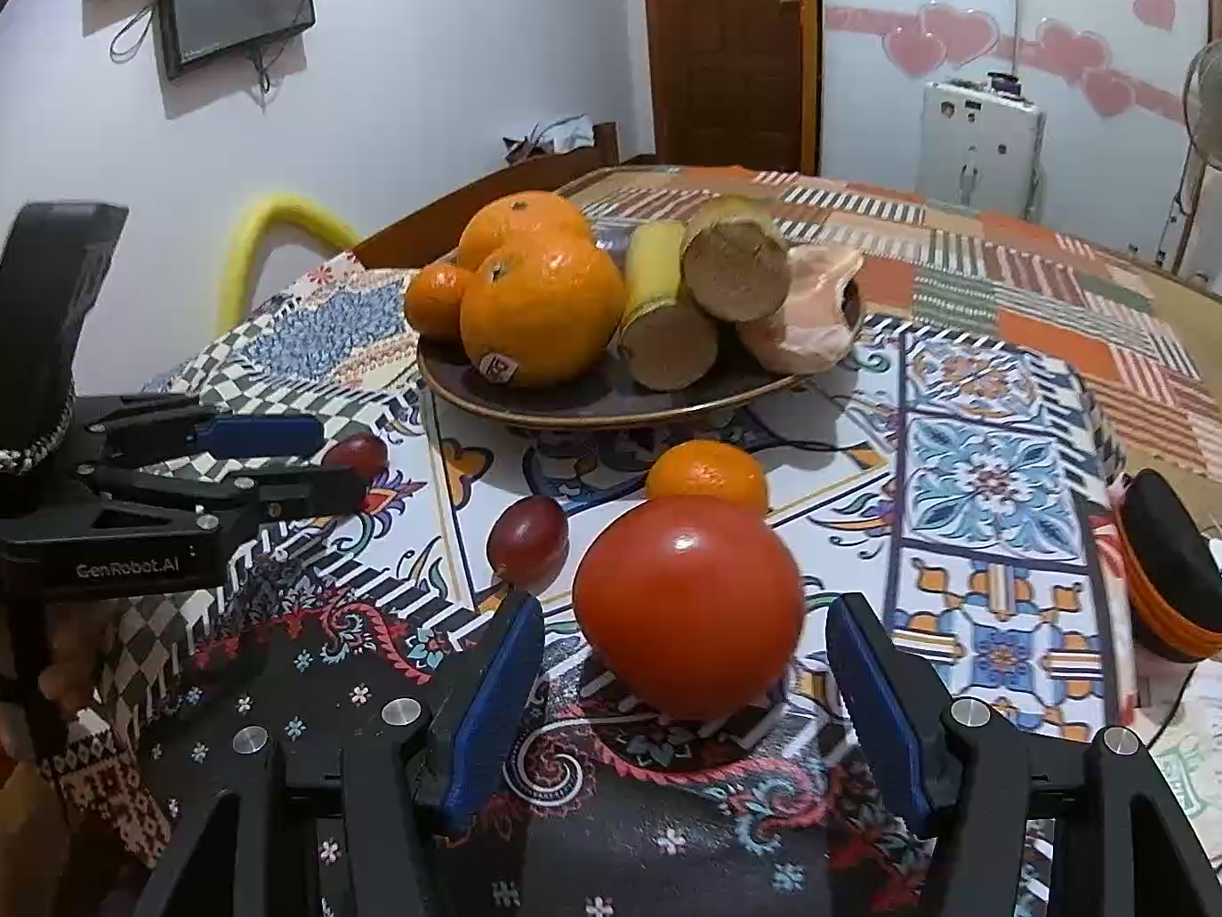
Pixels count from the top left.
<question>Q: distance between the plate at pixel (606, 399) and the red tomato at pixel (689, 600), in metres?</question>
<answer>Estimated: 0.113 metres.</answer>
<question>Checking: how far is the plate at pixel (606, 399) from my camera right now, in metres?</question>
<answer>0.197 metres or so.</answer>
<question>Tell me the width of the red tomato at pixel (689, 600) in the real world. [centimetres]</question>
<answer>4.6 centimetres wide.</answer>
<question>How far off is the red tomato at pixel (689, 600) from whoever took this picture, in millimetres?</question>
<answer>Estimated at 99 millimetres.</answer>
